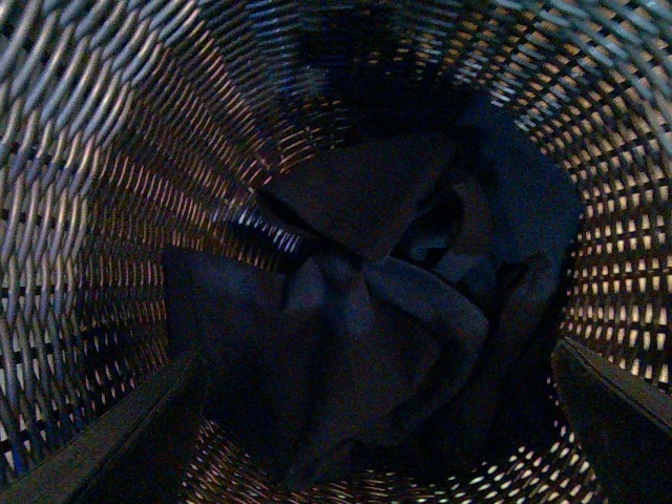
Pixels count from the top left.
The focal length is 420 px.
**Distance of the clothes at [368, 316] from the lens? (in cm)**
27.3 cm

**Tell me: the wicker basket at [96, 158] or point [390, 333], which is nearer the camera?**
The wicker basket at [96, 158]

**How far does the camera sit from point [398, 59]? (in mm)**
295 mm

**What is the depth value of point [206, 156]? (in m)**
0.318 m

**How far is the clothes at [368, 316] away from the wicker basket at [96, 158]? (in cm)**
18.3 cm

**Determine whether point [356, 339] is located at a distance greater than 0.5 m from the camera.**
No

